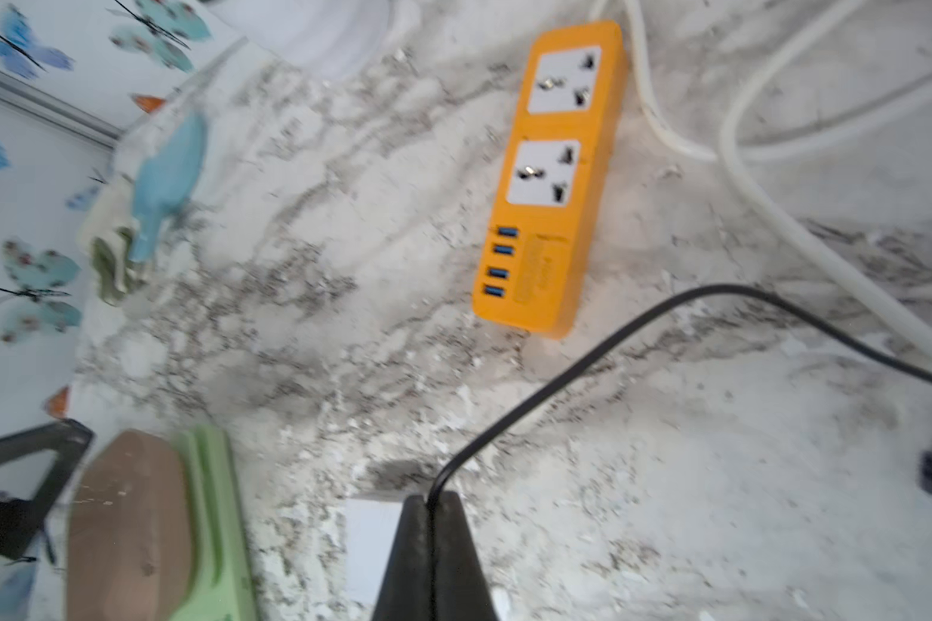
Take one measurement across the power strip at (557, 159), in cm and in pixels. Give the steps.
Physical size ≈ 15.7 cm
Opposite edges: (518, 327), (591, 22)
Apparent size = sqrt((591 - 518)^2 + (327 - 22)^2) = 314 px
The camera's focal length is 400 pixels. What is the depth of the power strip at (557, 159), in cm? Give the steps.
Depth = focal length * physical size / apparent size = 400 * 15.7 / 314 = 20.0 cm
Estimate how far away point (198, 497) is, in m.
0.307
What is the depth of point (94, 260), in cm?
49.0
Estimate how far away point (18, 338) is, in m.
0.585
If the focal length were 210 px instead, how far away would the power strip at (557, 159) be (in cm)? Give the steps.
Depth = focal length * physical size / apparent size = 210 * 15.7 / 314 = 10.5 cm
